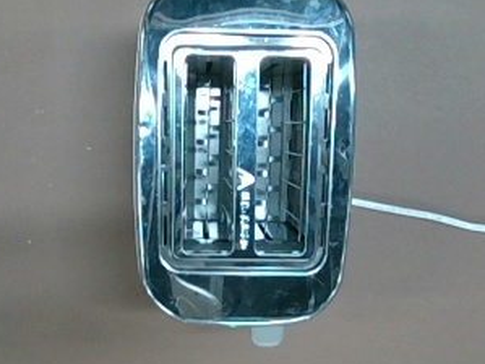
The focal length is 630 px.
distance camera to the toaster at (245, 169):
0.443 meters
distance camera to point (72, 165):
0.609 meters
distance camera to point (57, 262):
0.615 meters
